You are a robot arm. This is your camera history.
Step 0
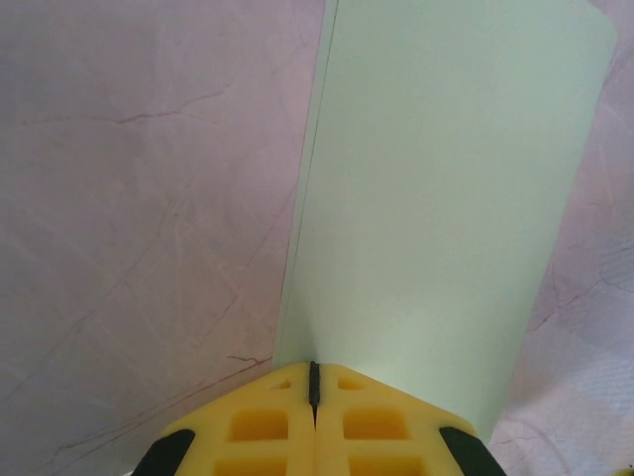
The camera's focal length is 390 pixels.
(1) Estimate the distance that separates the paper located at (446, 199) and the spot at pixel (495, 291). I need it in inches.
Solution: 1.8 in.
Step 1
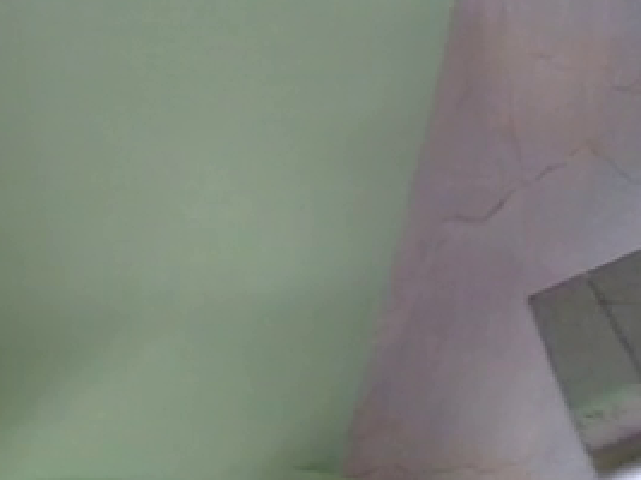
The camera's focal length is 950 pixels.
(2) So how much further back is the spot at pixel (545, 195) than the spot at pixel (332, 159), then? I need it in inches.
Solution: 2.9 in.
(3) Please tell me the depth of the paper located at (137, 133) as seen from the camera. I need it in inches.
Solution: 4.3 in.
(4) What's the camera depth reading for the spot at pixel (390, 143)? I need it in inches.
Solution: 6.1 in.
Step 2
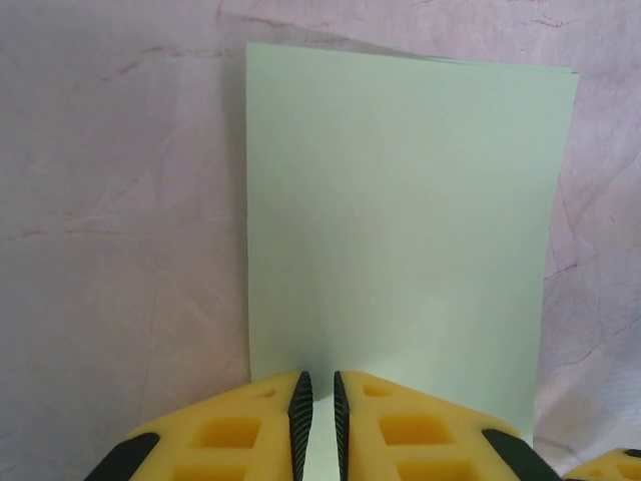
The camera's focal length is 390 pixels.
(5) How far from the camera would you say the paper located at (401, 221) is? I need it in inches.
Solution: 3.6 in.
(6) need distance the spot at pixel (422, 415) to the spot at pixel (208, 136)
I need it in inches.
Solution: 2.4 in.
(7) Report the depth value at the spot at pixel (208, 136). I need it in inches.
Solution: 2.6 in.
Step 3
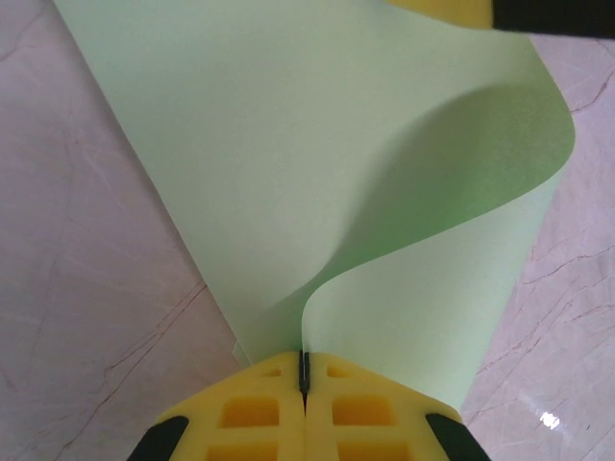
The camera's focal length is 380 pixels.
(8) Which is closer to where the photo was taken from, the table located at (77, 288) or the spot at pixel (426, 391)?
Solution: The table located at (77, 288).
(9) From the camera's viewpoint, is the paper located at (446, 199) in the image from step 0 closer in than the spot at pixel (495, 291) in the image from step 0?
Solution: Yes.
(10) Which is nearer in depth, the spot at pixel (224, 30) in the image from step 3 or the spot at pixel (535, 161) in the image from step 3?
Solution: The spot at pixel (224, 30) in the image from step 3.
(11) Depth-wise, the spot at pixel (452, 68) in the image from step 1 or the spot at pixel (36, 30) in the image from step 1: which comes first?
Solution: The spot at pixel (36, 30) in the image from step 1.
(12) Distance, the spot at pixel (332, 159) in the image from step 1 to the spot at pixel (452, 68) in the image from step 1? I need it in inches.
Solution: 1.4 in.
